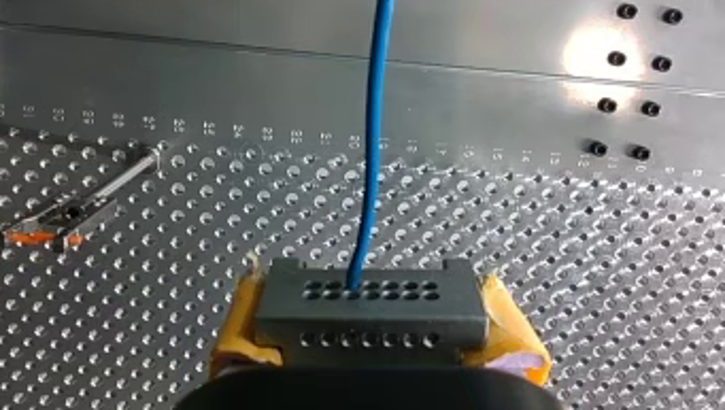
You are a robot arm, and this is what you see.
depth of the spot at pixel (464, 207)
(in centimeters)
Around 45.6 cm.

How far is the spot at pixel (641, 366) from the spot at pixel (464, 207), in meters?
Around 0.192 m.

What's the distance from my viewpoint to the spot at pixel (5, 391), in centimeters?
Around 49.6 cm.

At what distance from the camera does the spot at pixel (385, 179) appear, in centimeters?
Around 44.8 cm.

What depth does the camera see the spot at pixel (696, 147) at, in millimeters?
Around 443 mm.

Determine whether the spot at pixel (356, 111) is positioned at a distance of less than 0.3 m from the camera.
No.

